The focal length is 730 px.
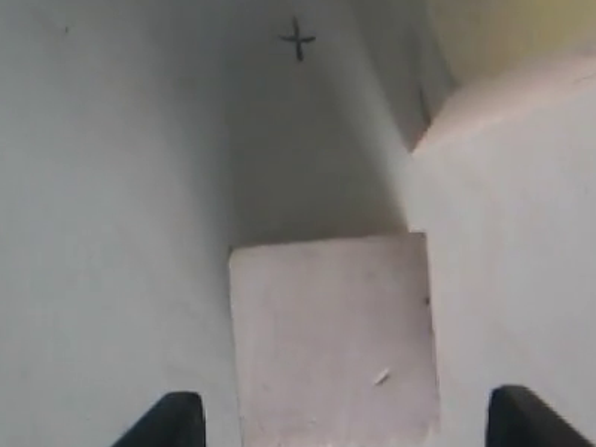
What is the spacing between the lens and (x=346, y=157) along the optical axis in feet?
0.598

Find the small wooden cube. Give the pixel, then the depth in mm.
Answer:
[335, 343], 141 mm

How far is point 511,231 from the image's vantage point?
0.582ft

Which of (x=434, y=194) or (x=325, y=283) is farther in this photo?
(x=434, y=194)

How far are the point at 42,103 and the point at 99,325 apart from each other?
2.26 inches

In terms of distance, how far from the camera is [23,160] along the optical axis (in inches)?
7.45

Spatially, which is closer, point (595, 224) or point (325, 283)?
point (325, 283)

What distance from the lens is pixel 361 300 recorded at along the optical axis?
14.1 centimetres

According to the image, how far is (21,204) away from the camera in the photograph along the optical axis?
7.43 inches

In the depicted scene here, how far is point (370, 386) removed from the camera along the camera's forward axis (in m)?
0.140

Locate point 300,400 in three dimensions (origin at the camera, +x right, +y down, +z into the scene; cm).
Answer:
(0.0, 3.4, 14.1)

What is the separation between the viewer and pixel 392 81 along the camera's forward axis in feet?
0.567

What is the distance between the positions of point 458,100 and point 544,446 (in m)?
0.054

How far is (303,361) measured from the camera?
0.463 ft

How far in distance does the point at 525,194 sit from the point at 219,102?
0.079 metres

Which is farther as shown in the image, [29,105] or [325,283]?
[29,105]

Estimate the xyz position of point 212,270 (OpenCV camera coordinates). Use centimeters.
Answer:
(-2.1, 1.2, 18.4)
